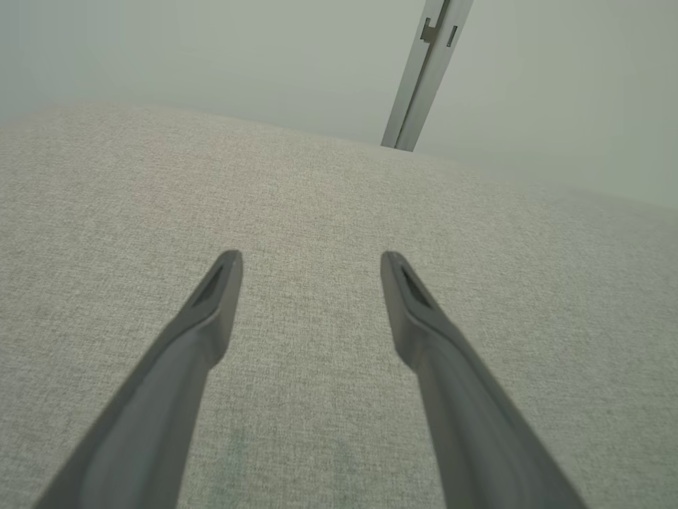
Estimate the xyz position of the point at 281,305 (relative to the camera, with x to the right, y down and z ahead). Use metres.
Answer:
(-0.035, 0.031, 0.208)

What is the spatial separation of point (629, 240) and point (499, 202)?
0.142m

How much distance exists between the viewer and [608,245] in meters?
0.359

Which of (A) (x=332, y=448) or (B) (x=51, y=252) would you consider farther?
(B) (x=51, y=252)

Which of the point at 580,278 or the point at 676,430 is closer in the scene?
the point at 676,430

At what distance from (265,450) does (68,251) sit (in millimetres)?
169

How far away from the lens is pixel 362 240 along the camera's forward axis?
271 mm

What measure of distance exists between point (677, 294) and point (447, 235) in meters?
0.215

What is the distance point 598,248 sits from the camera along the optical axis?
0.348m

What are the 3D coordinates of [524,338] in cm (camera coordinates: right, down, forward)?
(12.0, 5.5, 23.6)

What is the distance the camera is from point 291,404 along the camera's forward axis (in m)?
0.170

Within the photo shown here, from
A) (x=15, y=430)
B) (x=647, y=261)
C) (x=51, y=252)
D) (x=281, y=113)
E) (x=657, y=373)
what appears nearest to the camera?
(x=15, y=430)

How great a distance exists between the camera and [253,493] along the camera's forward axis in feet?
0.468

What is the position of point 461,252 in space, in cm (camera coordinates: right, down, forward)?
(9.9, -0.2, 28.7)

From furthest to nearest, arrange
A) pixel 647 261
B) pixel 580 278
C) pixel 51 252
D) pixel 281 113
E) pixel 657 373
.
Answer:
pixel 281 113, pixel 647 261, pixel 580 278, pixel 657 373, pixel 51 252

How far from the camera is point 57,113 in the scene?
342 millimetres

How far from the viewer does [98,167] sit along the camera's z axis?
0.266 m

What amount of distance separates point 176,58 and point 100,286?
0.594m

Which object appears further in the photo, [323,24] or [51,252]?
[323,24]

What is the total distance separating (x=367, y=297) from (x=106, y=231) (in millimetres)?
182

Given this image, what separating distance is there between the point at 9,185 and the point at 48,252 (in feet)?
0.308

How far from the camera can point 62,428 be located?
0.135m

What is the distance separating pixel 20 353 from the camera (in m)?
0.148
